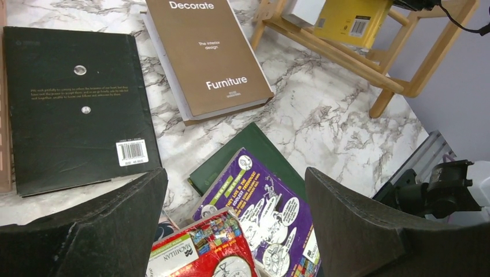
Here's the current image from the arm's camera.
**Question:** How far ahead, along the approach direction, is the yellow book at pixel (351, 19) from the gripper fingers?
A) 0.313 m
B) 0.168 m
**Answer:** A) 0.313 m

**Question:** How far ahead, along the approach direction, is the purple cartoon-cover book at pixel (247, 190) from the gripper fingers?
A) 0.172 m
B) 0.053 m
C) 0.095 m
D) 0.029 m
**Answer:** C) 0.095 m

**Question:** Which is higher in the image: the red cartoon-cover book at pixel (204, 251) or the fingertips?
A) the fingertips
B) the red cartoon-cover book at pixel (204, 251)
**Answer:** A) the fingertips

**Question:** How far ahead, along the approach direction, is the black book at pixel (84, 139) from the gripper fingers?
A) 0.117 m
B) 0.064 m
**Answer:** A) 0.117 m

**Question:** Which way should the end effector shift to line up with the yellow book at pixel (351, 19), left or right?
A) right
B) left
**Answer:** A) right

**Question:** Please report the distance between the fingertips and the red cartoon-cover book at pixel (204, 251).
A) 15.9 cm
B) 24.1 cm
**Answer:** A) 15.9 cm

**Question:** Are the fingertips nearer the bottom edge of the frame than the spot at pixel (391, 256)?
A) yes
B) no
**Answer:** B) no

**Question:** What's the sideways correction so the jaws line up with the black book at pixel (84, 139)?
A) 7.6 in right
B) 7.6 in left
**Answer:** B) 7.6 in left

